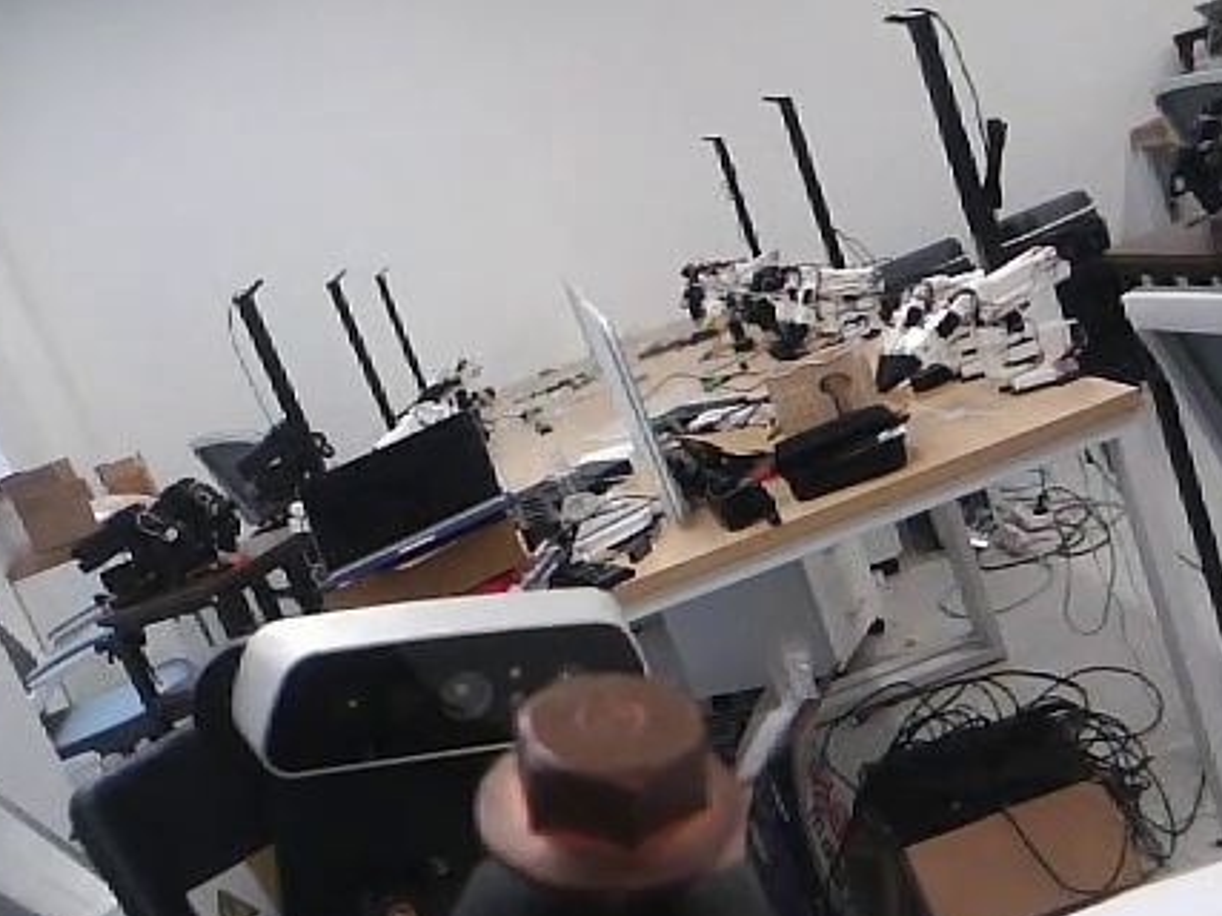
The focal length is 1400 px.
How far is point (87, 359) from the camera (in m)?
4.770
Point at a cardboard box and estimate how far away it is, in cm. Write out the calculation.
Pixel: (47, 496)
Edges: (20, 522), (88, 485)
Span in pixels = sqrt((88 - 20)**2 + (522 - 485)**2) = 77 px
Real span ~ 23.6 cm
Distance = focal length * real span / span in pixels = 1400 * 23.6 / 77 = 429.1 cm
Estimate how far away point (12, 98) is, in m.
4.520
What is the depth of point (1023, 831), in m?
2.005
